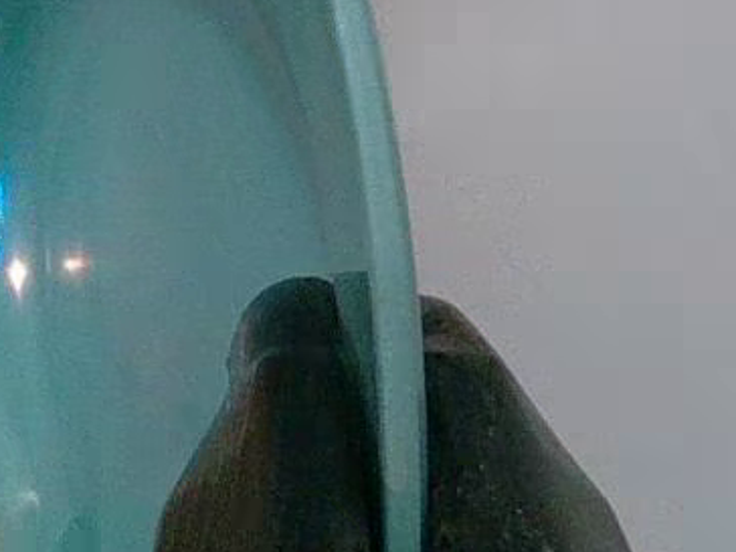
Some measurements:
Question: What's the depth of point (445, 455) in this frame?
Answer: 65 mm

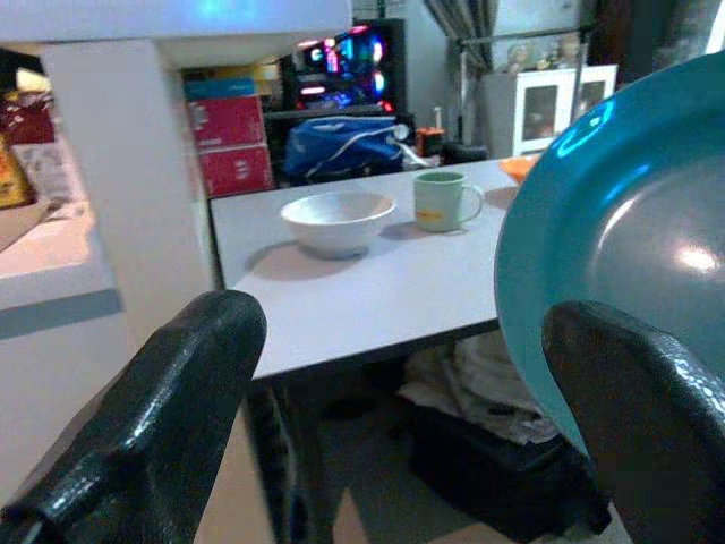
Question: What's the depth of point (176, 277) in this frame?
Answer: 478 mm

